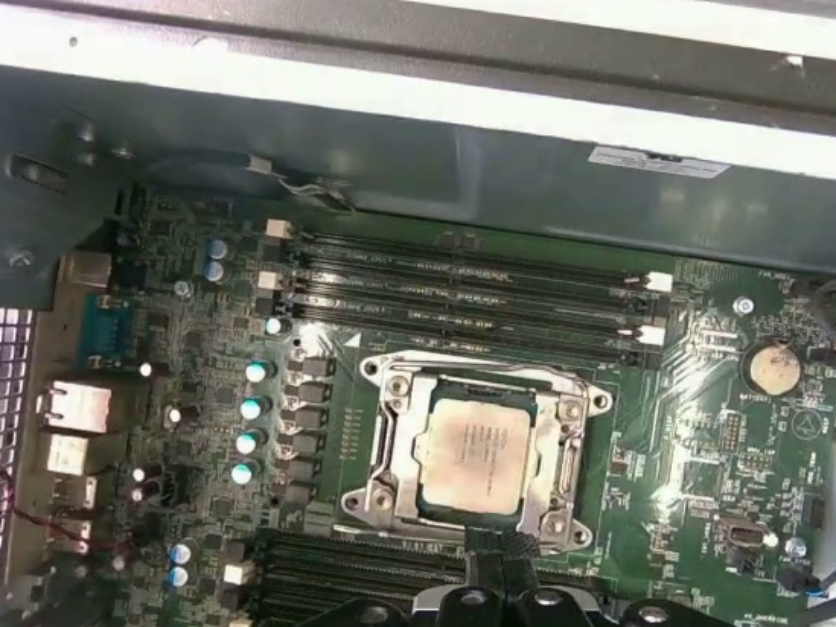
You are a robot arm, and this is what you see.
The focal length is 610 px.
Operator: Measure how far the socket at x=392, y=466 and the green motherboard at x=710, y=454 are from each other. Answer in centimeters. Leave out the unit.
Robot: 13
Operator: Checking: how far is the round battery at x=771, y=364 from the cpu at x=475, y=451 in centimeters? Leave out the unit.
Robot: 12
